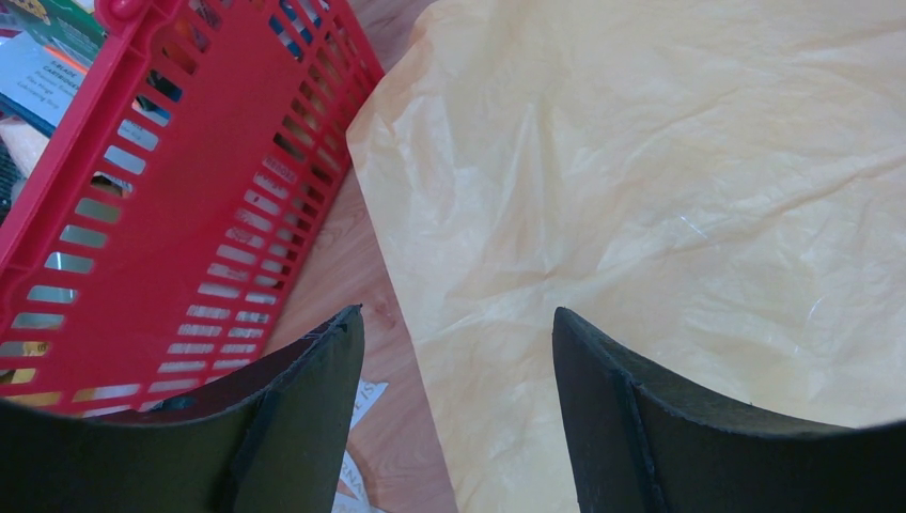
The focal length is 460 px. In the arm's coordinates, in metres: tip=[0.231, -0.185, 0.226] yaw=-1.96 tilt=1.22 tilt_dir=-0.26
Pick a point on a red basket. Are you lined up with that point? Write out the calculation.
Red basket: pixel (149, 264)
Spot straight below the gripper: (553, 366)
Offset right in the picture ~ -0.223 m
Offset up in the picture ~ 0.053 m
Picture right, in the arm's axes = (cos(yaw), sin(yaw)) = (cos(-1.96), sin(-1.96)) = (-0.379, -0.925)
Picture up, in the arm's axes = (-sin(yaw), cos(yaw)) = (0.925, -0.379)
Move = offset right * picture right + offset up * picture up = -0.223 * (-0.379, -0.925) + 0.053 * (0.925, -0.379) = (0.134, 0.186) m
Target = tip + move = (0.231, -0.185) + (0.134, 0.186) = (0.365, 0.001) m
Distance to move = sqrt(0.134**2 + 0.186**2) = 0.229 m
Lined up (within 0.02 m)? 0.229 >= 0.02, so no
